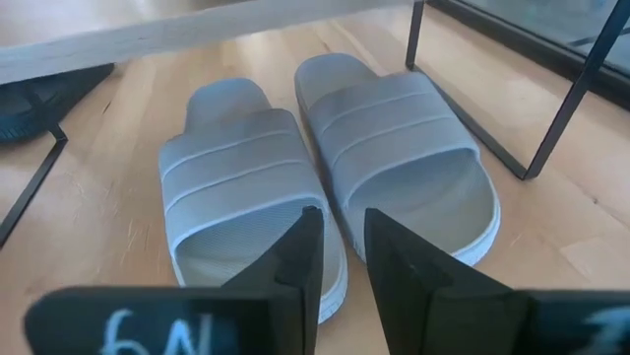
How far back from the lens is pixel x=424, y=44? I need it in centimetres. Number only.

40.7

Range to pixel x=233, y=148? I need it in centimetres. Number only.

19.7

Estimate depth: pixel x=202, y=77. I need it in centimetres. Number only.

42.1

